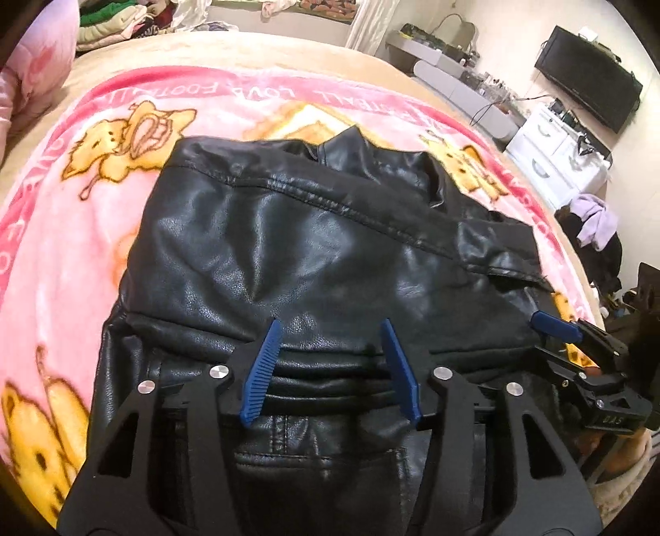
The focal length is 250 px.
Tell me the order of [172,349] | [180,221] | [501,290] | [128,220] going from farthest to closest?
[501,290] > [128,220] > [180,221] > [172,349]

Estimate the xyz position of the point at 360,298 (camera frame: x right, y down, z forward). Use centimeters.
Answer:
(1.9, 2.2, 15.3)

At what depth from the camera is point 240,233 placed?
14.5 cm

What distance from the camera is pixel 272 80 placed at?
1.352ft

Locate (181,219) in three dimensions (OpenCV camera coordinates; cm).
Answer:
(-9.1, -2.6, 13.6)

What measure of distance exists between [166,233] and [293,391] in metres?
0.114

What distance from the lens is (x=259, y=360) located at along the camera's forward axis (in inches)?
3.34

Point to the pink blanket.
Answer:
[62,256]

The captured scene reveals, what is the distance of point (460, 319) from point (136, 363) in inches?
8.61

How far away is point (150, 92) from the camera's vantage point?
28.3 centimetres

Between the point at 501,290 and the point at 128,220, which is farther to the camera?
the point at 501,290

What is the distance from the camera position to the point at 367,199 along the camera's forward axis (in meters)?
0.195

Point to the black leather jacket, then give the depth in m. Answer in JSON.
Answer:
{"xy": [297, 256], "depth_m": 0.154}

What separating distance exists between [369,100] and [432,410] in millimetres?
575

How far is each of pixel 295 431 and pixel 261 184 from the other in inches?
6.27

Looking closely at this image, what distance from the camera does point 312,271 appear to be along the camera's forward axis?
15.3 centimetres

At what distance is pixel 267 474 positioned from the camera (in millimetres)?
97

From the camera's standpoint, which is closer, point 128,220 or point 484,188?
point 128,220

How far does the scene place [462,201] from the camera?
0.943ft
